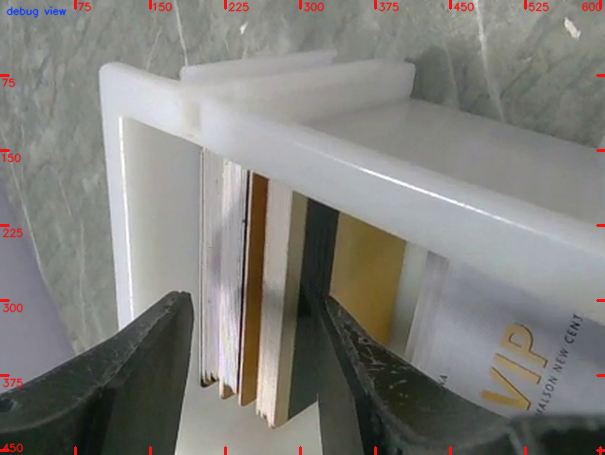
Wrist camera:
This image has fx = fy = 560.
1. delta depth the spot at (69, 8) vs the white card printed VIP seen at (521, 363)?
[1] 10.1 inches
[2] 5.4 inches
2
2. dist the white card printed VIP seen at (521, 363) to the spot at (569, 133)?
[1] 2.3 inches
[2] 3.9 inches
1
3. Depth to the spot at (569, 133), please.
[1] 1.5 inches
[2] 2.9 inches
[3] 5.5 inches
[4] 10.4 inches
3
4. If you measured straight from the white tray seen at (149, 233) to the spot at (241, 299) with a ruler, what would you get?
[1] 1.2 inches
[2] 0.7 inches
1
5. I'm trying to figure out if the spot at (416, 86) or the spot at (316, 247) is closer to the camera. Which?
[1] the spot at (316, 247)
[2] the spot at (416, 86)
1
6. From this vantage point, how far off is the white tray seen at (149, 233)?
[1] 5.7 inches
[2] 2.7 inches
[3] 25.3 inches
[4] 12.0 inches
1
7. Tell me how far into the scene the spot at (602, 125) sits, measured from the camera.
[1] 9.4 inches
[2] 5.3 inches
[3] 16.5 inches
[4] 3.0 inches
2
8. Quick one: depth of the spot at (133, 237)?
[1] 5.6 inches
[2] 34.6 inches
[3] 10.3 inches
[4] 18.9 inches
1
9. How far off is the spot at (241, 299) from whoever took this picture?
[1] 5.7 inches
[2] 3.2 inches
1
